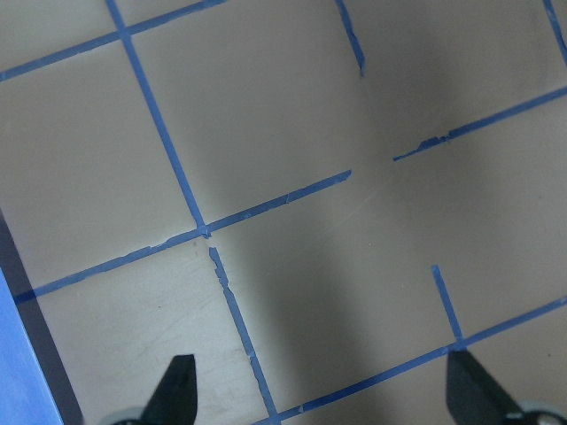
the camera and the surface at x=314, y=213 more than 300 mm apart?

yes

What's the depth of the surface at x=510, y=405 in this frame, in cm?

approx. 11.0 cm

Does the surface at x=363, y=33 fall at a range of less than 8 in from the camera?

no

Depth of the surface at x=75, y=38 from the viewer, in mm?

approx. 456 mm

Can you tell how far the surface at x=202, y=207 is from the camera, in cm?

approx. 47.1 cm

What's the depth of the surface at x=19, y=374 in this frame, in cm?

approx. 45.7 cm

